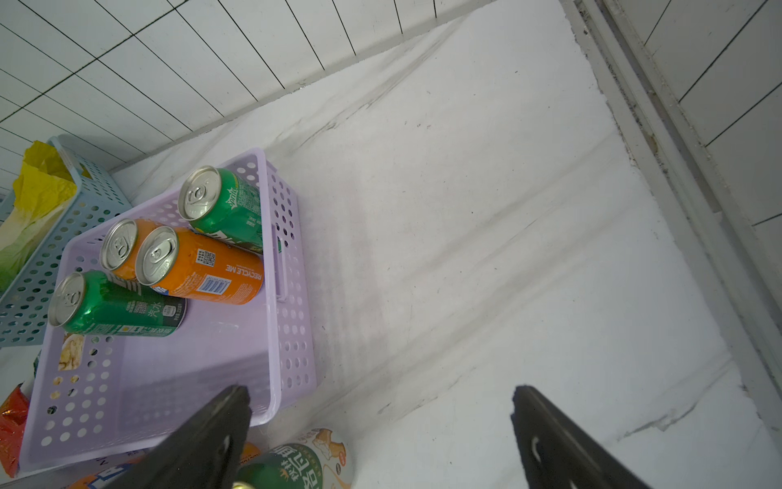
Camera view: the orange can at x=188, y=265 left or right of the gripper?

left

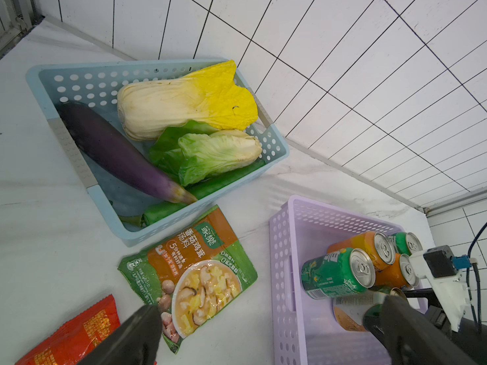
Camera view: the orange aluminium drink can at x=371, y=241 left or right of the gripper?

right

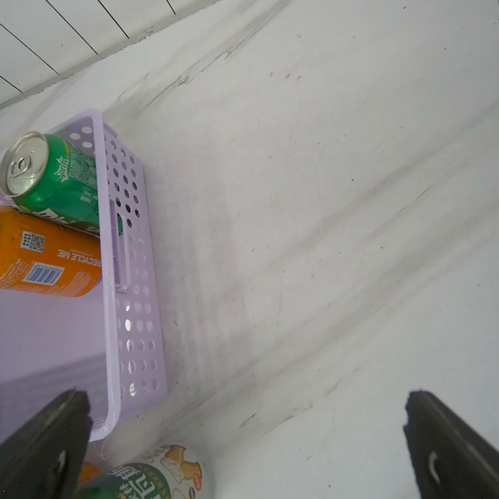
Camera view: the green-and-gold can at x=163, y=483 left or right of the gripper?

left

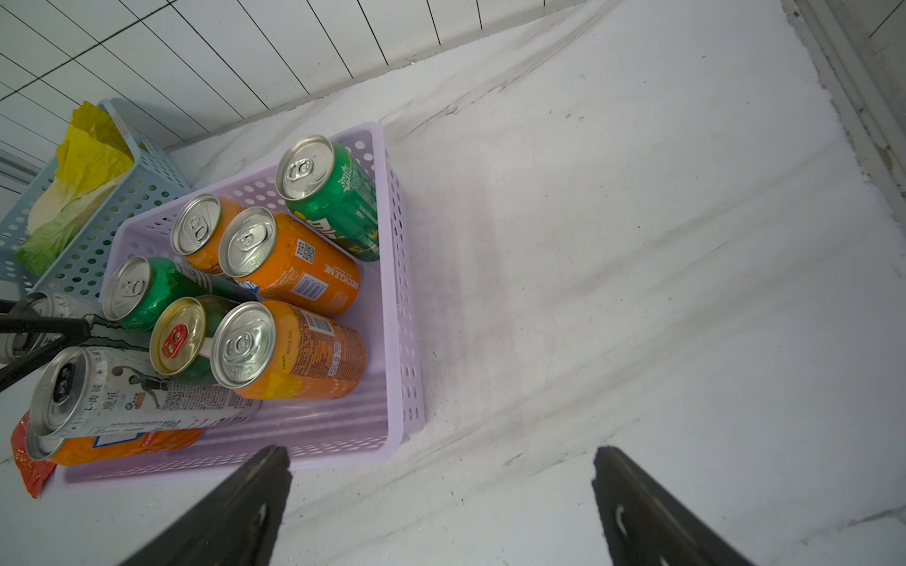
Camera view: the orange can at x=278, y=258 left or right of the gripper?

left

